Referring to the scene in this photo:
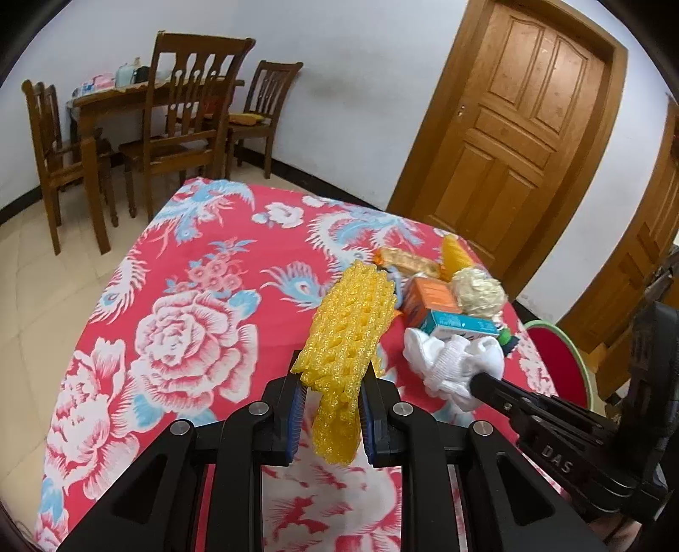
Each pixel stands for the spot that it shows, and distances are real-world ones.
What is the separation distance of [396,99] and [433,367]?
1550 millimetres

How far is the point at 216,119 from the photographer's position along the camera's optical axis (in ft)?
2.847

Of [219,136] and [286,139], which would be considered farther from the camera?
[286,139]

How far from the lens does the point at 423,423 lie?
0.219 feet

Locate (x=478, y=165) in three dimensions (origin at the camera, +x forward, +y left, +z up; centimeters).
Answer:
(128.5, -88.3, 75.9)

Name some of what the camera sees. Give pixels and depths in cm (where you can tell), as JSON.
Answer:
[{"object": "red floral cloth", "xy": [191, 340], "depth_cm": 19.0}, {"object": "yellow foam fruit net", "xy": [352, 322]}, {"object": "door", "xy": [522, 122], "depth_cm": 98.4}]

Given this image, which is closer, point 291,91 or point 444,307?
point 444,307

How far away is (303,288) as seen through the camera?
272 millimetres

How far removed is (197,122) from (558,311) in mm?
2117

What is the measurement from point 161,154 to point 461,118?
1603 mm

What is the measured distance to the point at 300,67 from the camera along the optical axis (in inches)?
49.81

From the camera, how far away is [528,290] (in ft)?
4.079

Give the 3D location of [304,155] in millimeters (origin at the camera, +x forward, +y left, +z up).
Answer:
(1678, 204, 961)

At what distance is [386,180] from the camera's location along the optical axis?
1.480 meters

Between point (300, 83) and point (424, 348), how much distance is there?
1927 mm

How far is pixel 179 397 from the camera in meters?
0.154

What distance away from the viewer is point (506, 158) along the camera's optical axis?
1158 millimetres

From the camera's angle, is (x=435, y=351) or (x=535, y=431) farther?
(x=435, y=351)
